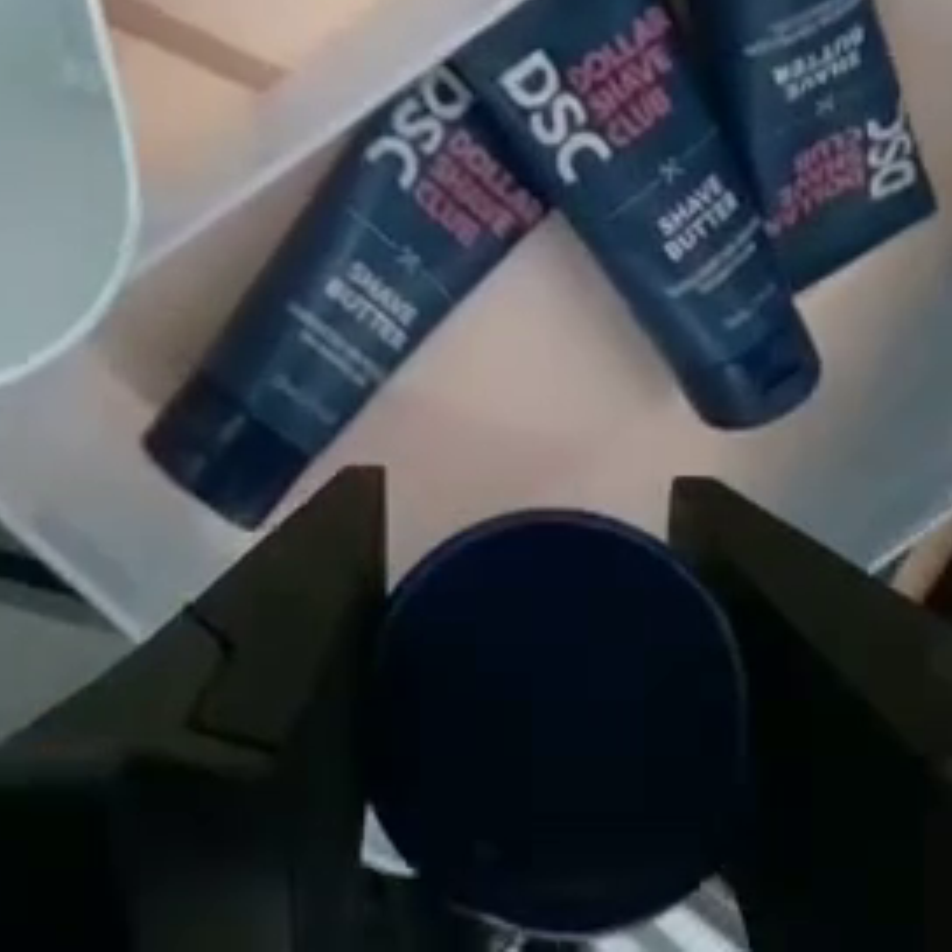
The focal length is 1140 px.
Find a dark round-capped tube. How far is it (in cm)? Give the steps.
Position in the image: (554, 656)
Opposite edges: (365, 731), (750, 731)
Span in pixels = 750 - 365 = 385 px
True span ~ 2.6 cm
Distance from the camera = focal length * true span / span in pixels = 1140 * 2.6 / 385 = 7.7 cm
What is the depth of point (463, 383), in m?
0.247
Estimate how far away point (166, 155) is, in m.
0.214
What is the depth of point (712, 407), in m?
0.236
